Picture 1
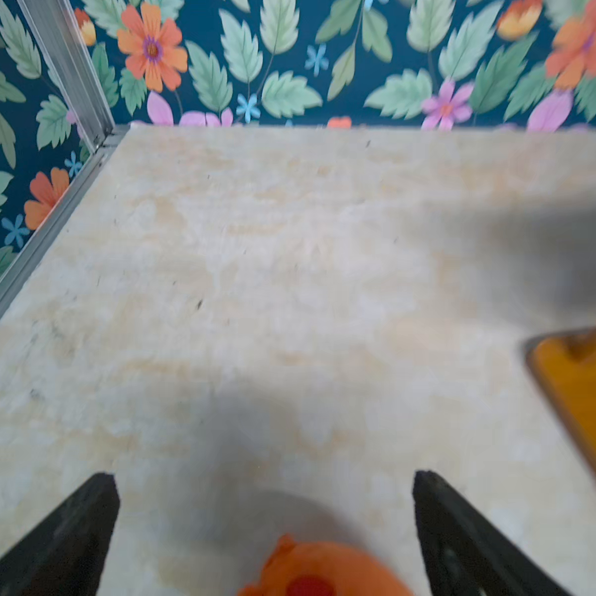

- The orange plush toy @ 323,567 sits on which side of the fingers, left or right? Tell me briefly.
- Right, that's it.
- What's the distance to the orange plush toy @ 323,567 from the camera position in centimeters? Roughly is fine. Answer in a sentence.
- The orange plush toy @ 323,567 sits about 15 cm away.
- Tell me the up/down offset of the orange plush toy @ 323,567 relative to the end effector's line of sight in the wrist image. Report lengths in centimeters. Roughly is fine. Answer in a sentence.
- That's 8 cm down, gripper frame.
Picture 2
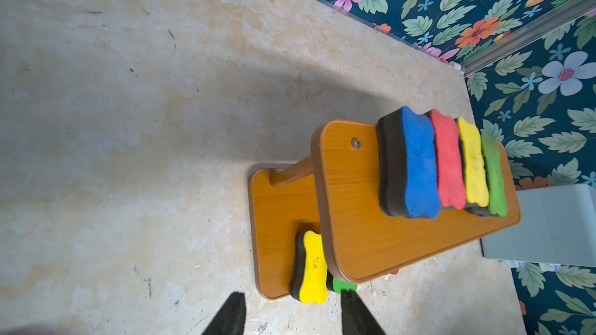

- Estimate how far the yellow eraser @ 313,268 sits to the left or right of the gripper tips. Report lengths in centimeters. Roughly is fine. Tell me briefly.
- 2 cm right, roughly.
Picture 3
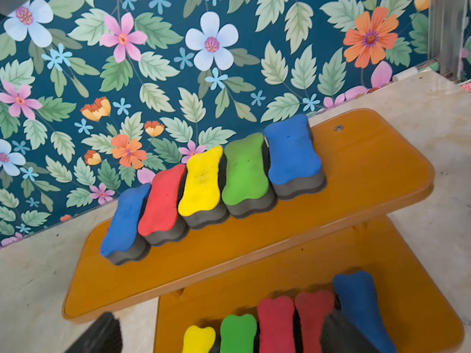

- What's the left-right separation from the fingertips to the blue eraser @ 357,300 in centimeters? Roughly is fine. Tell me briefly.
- About 13 cm right.
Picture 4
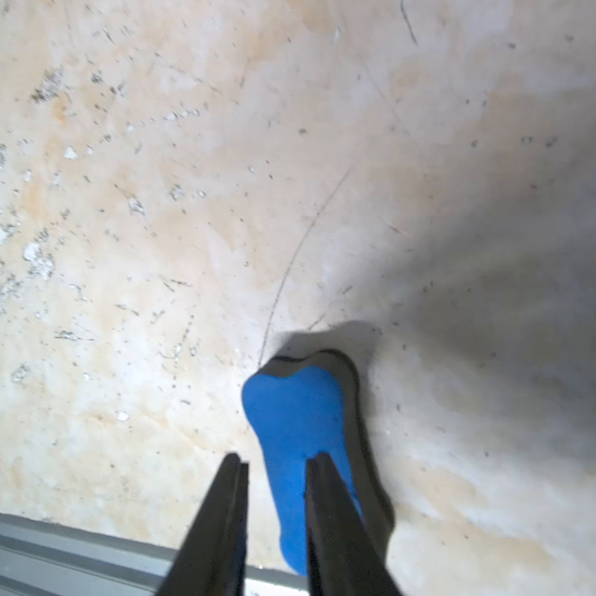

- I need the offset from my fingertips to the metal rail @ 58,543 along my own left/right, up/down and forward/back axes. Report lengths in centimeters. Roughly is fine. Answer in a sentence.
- Move 13 cm left, 16 cm down and 7 cm forward.
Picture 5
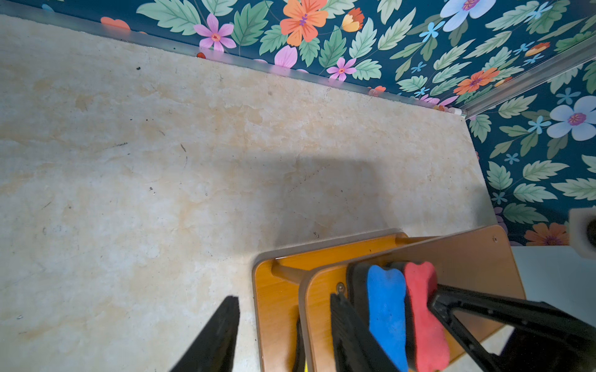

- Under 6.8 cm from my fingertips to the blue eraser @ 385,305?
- No.
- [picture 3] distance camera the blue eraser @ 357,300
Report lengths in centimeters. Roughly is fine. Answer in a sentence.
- It's roughly 24 cm from the lens.
